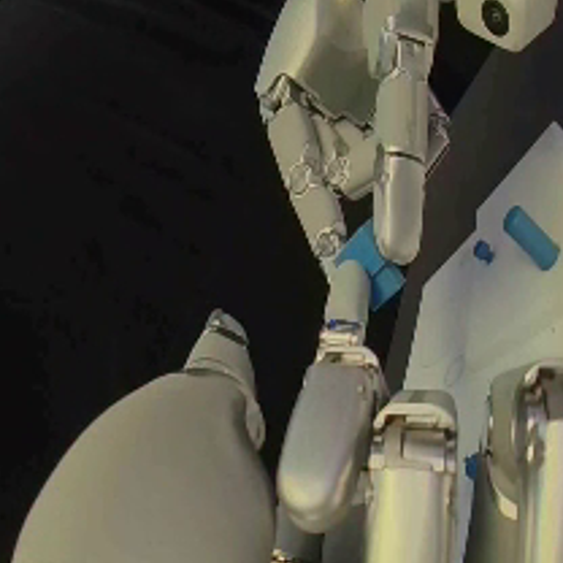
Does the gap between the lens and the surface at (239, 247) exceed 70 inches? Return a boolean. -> False
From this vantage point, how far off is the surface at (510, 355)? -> 8.9 inches
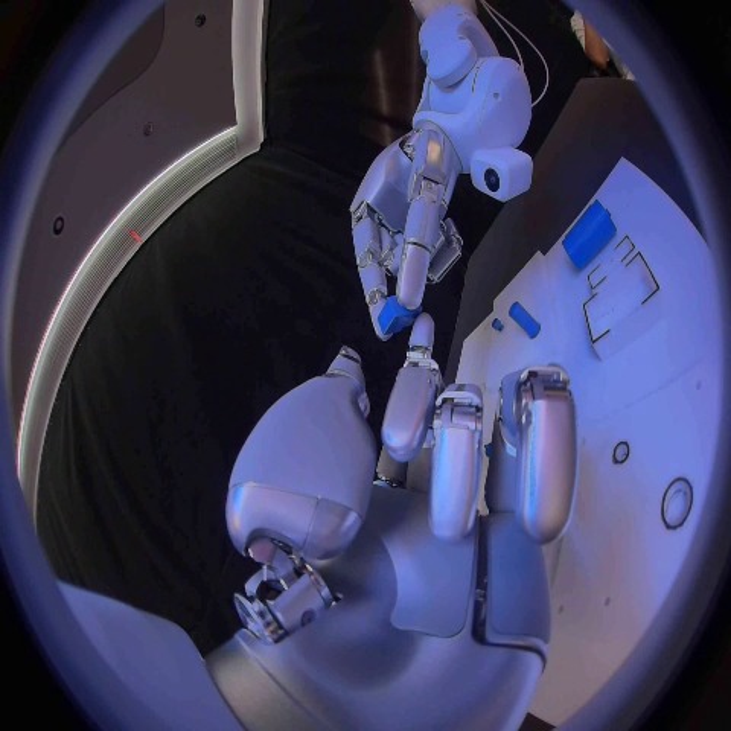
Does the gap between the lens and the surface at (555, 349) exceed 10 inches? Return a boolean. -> False
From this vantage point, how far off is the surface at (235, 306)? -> 29.4 inches
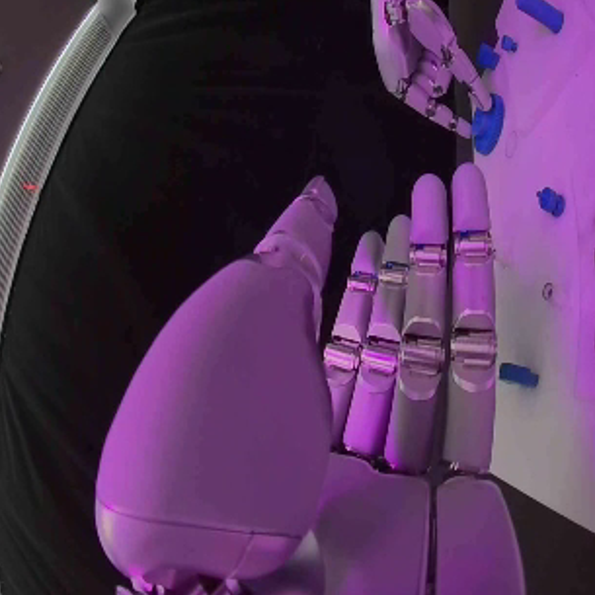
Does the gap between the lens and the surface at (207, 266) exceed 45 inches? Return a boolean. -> False
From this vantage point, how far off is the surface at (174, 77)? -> 35.0 inches
